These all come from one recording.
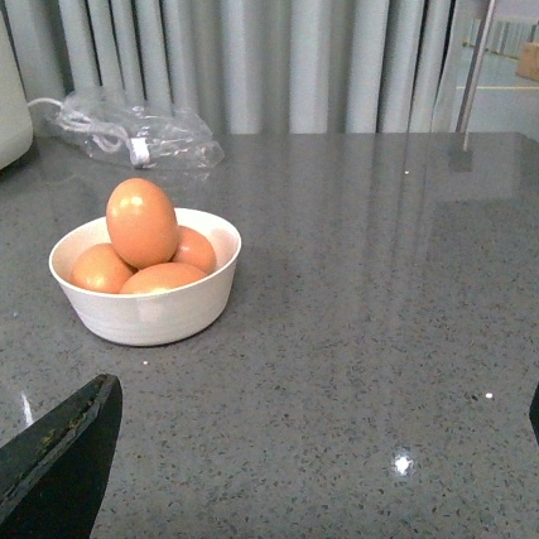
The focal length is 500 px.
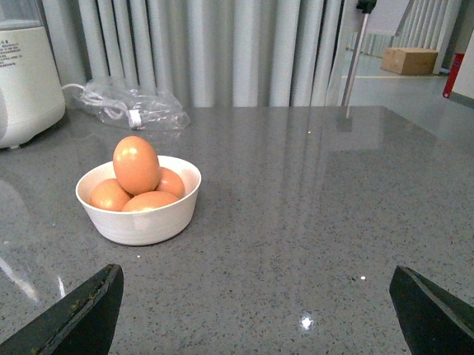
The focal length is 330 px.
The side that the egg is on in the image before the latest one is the left.
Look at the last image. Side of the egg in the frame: left.
